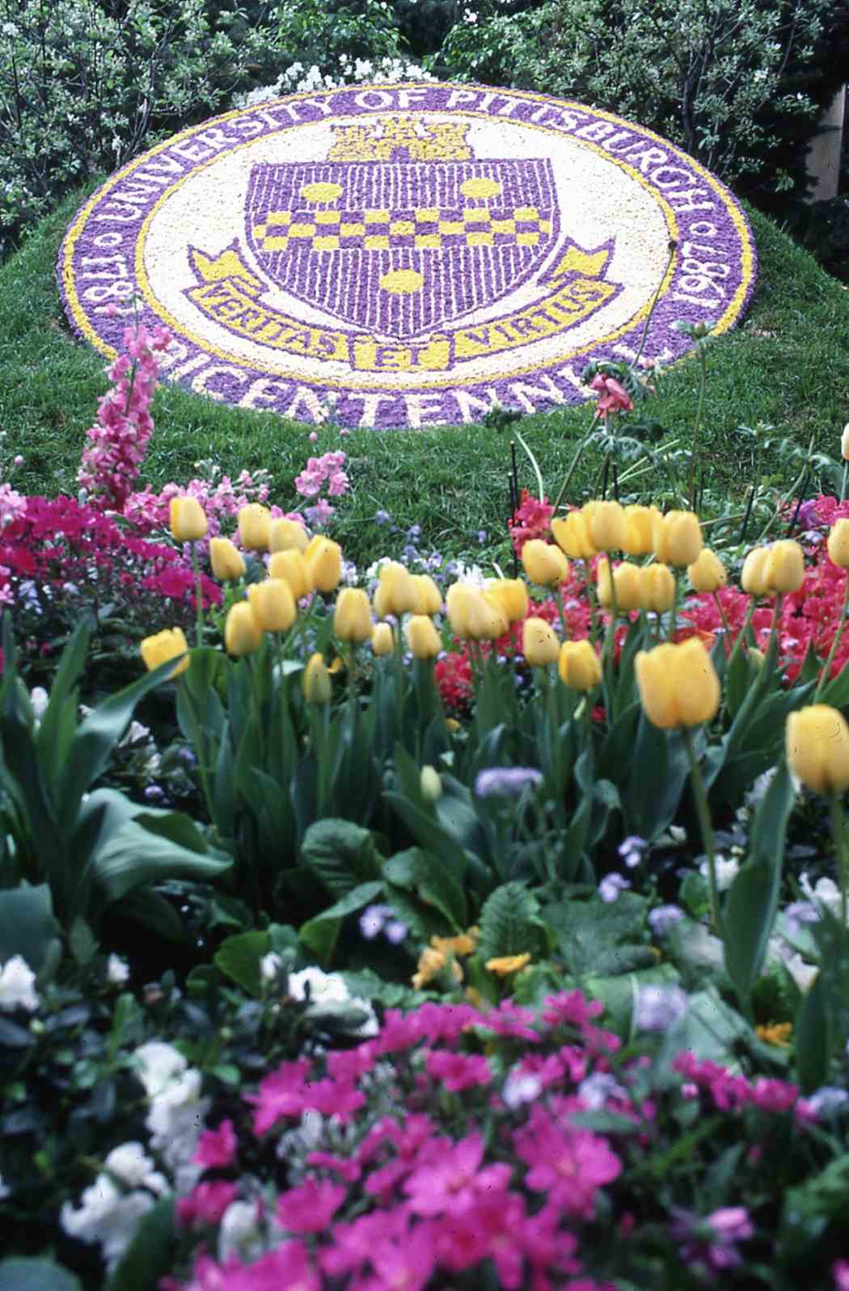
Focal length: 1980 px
The distance between the camera and the green plant stem located at (x=703, y=828) comes out to 1.42 m.
The distance from the camera to the broad green leaf located at (x=756, y=889) is 1.39 m.
